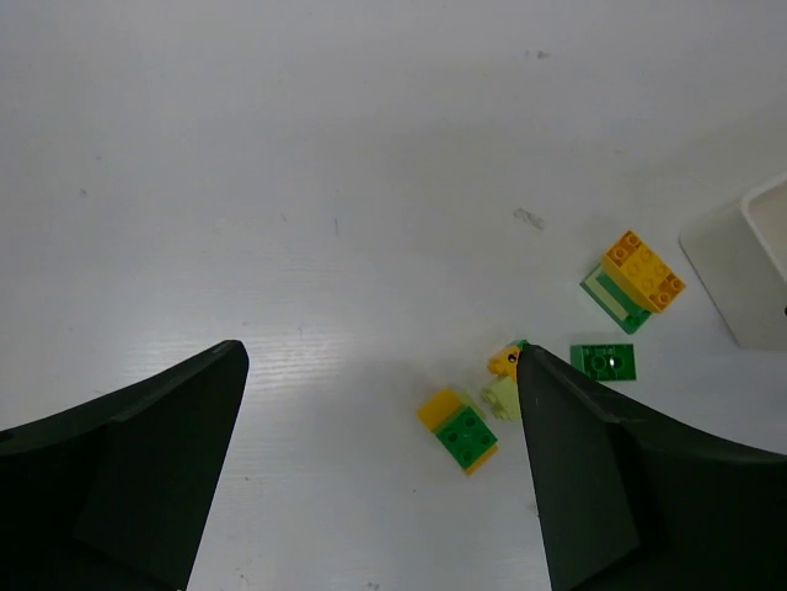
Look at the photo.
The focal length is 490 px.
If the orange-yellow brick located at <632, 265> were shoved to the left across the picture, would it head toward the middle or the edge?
The middle

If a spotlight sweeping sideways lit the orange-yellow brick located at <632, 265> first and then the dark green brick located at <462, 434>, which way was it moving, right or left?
Left

